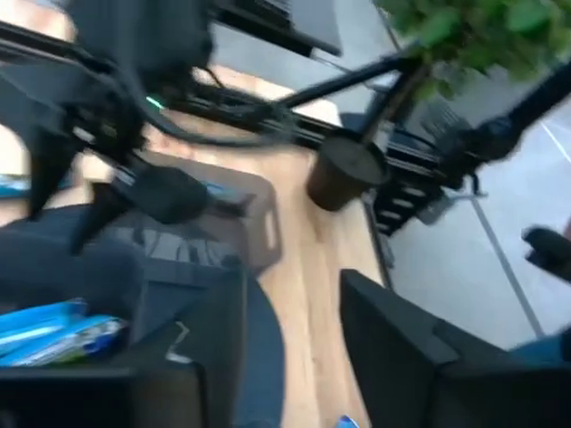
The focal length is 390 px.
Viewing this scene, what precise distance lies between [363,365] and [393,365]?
0.016 m

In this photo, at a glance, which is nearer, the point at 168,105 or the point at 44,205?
the point at 44,205

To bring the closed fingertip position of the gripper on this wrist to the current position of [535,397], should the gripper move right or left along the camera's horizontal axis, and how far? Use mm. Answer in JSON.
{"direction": "right", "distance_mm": 25}

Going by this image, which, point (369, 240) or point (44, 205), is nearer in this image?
point (44, 205)

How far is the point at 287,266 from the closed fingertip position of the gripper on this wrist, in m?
0.437

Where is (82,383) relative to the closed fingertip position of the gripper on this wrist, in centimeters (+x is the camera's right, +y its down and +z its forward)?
(-2.0, -0.5, -7.7)

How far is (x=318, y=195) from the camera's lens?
0.633 m

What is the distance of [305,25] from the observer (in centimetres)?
89.8

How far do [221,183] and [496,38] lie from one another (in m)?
0.357

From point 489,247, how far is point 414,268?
0.689 m

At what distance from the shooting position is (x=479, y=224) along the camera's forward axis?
2418 millimetres

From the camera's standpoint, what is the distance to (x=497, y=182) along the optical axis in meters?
2.853

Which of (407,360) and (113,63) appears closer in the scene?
(407,360)

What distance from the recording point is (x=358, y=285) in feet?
0.306

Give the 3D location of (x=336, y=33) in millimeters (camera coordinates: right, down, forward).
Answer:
(123, -445, 964)

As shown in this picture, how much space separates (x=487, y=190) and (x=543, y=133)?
1750mm

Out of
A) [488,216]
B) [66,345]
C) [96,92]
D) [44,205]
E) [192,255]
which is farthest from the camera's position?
[488,216]

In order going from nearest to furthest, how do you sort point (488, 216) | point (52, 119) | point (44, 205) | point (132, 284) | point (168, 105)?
point (52, 119) → point (44, 205) → point (132, 284) → point (168, 105) → point (488, 216)

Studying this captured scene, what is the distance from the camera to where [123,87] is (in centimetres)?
24.4

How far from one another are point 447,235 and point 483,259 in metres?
0.244

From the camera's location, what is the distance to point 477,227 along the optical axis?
93.56 inches

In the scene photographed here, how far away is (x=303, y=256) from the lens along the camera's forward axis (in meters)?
0.569

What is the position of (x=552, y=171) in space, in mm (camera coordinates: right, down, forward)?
(2255, -357, 3413)

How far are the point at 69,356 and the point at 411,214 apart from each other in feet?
2.449

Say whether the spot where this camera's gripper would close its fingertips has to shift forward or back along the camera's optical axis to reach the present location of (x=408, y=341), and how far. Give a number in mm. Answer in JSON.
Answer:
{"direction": "back", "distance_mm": 42}

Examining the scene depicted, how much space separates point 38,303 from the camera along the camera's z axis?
372 millimetres

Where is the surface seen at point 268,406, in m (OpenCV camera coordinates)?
(-0.019, 0.208, 0.413)
